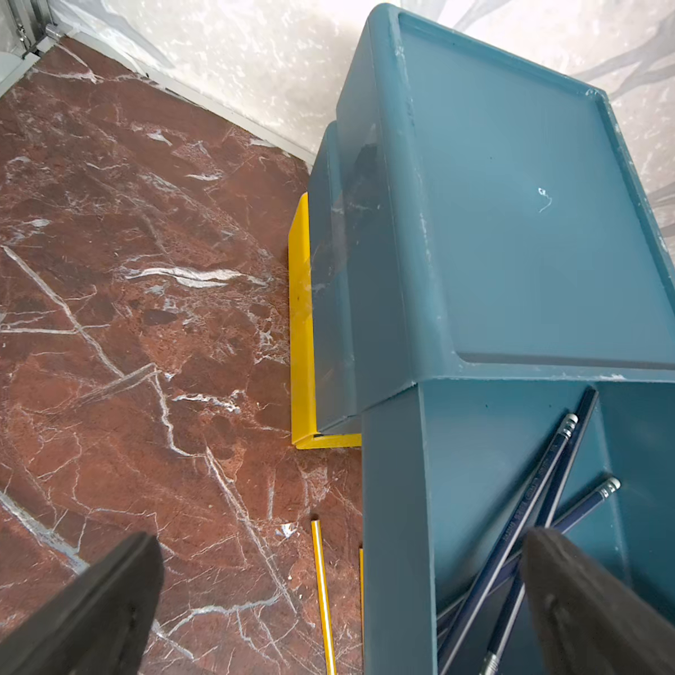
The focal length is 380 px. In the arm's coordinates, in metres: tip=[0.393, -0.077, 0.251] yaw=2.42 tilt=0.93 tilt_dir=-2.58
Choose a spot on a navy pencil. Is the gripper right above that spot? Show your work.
Navy pencil: pixel (554, 448)
Going straight down, the gripper lands at: (233, 524)
Error right in the picture ~ 0.173 m
Error up in the picture ~ 0.042 m
Picture right, in the arm's axes = (cos(yaw), sin(yaw)) = (cos(2.42), sin(2.42)) = (-0.751, 0.661)
Picture up, in the arm's axes = (-sin(yaw), cos(yaw)) = (-0.661, -0.751)
Move = error right * picture right + error up * picture up = 0.173 * (-0.751, 0.661) + 0.042 * (-0.661, -0.751) = (-0.158, 0.083) m
Goal = tip + move = (0.393, -0.077) + (-0.158, 0.083) = (0.235, 0.006) m
Distance to move = sqrt((-0.158)**2 + 0.083**2) = 0.178 m
Lined up (within 0.02 m)? 0.178 >= 0.02, so no
